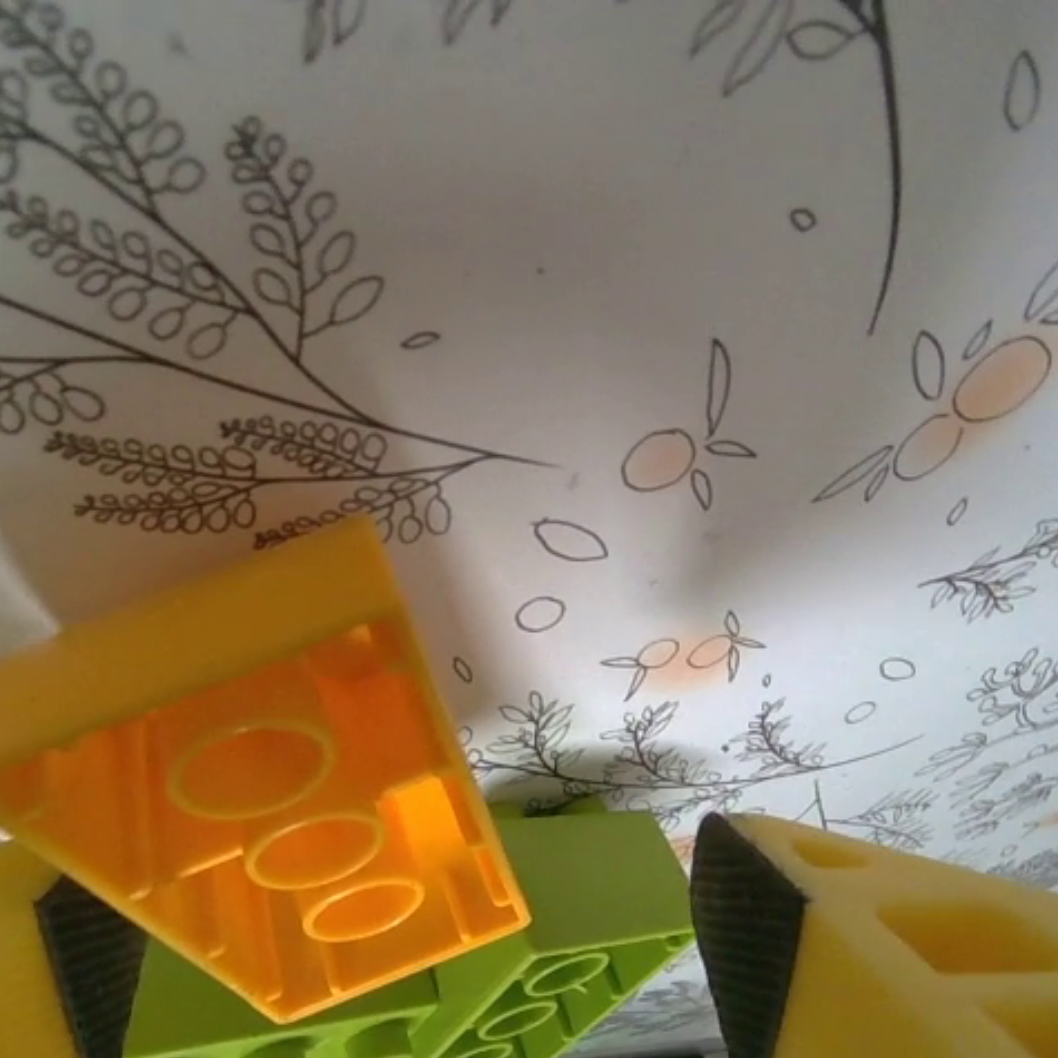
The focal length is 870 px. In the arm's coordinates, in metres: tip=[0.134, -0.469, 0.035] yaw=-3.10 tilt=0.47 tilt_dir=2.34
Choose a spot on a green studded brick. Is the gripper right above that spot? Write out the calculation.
Green studded brick: pixel (573, 903)
Going straight down, the gripper lands at: (418, 853)
Gap right in the image ≈ 0.022 m
Gap up in the image ≈ -0.028 m
Image right, in the arm's axes = (cos(yaw), sin(yaw)) = (cos(-3.10), sin(-3.10)) = (-0.999, -0.042)
Image up, in the arm's axes = (-sin(yaw), cos(yaw)) = (0.042, -0.999)
Move = gap right * image right + gap up * image up = 0.022 * (-0.999, -0.042) + (-0.028) * (0.042, -0.999) = (-0.023, 0.027) m
New position = tip + move = (0.134, -0.469) + (-0.023, 0.027) = (0.111, -0.442) m
Distance to move = sqrt((-0.023)^2 + 0.027^2) = 0.035 m
Lined up (within 0.02 m)? 0.035 >= 0.02, so no
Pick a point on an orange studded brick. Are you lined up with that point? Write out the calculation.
Orange studded brick: pixel (239, 780)
Going straight down, the gripper lands at: (418, 853)
Gap right in the image ≈ -0.015 m
Gap up in the image ≈ 0.027 m
Image right, in the arm's axes = (cos(yaw), sin(yaw)) = (cos(-3.10), sin(-3.10)) = (-0.999, -0.042)
Image up, in the arm's axes = (-sin(yaw), cos(yaw)) = (0.042, -0.999)
Move = gap right * image right + gap up * image up = -0.015 * (-0.999, -0.042) + 0.027 * (0.042, -0.999) = (0.016, -0.026) m
New position = tip + move = (0.134, -0.469) + (0.016, -0.026) = (0.150, -0.495) m
Distance to move = sqrt(0.016^2 + (-0.026)^2) = 0.031 m
Lined up (within 0.02 m)? 0.031 >= 0.02, so no
